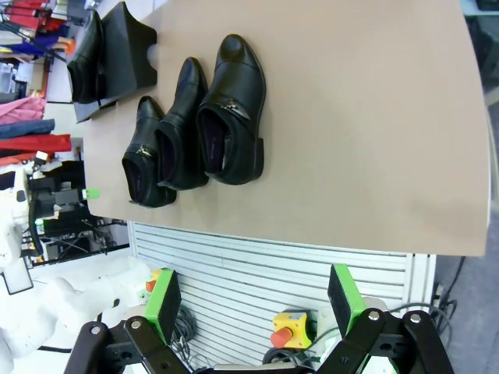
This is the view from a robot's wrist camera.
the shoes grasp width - 10.2 cm
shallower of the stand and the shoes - the shoes
